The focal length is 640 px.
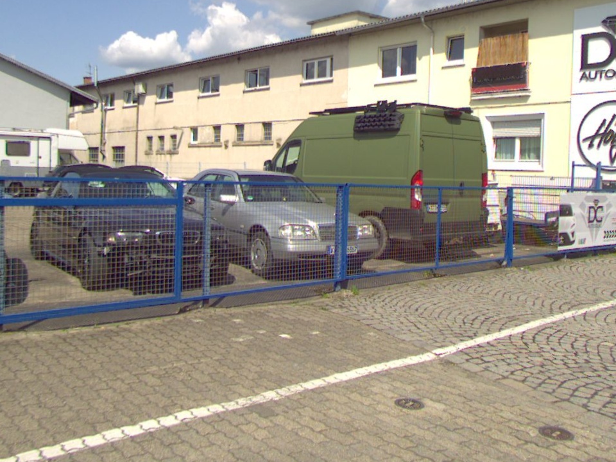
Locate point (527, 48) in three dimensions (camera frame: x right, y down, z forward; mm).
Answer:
(7021, -5626, 20441)

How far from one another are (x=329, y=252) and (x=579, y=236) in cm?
605

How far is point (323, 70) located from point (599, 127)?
15023mm

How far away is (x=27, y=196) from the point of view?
5025mm

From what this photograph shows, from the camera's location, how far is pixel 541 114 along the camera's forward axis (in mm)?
20533

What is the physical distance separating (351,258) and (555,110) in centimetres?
1480

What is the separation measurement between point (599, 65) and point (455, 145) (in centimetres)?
1088

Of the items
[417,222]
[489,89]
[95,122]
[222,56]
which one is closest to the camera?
[417,222]

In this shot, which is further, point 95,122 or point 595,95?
point 95,122

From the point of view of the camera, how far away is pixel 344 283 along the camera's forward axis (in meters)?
8.34

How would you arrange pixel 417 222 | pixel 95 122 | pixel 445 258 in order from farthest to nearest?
pixel 95 122 → pixel 445 258 → pixel 417 222

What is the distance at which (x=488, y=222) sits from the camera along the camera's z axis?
37.1 feet

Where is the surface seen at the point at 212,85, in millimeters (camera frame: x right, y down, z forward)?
(-5197, -7644, 34039)

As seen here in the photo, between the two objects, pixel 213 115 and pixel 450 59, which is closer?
pixel 450 59

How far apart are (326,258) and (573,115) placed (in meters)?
14.9

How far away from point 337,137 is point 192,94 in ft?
82.3

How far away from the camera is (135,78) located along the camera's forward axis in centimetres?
3967

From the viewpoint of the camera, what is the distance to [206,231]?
6.26 meters

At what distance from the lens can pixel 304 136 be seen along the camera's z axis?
12.2 meters

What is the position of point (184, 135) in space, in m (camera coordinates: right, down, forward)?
(-7.05, -5.26, 35.65)

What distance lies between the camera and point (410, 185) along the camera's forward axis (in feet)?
33.7

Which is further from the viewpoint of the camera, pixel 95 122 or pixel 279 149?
pixel 95 122

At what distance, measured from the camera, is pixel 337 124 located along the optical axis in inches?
456
